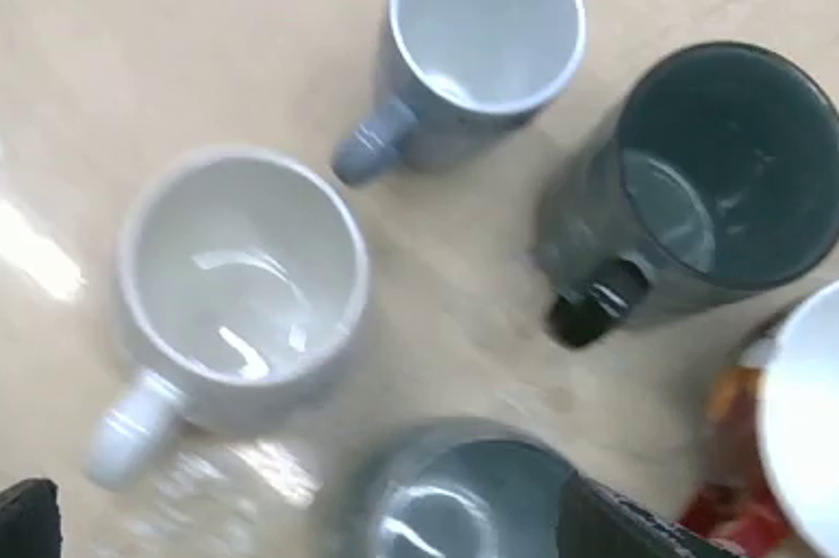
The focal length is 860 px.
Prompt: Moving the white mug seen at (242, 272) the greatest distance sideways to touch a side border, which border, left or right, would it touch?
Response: right

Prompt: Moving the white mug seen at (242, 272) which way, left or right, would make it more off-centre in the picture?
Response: left

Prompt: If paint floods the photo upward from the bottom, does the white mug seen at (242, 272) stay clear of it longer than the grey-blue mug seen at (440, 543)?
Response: yes

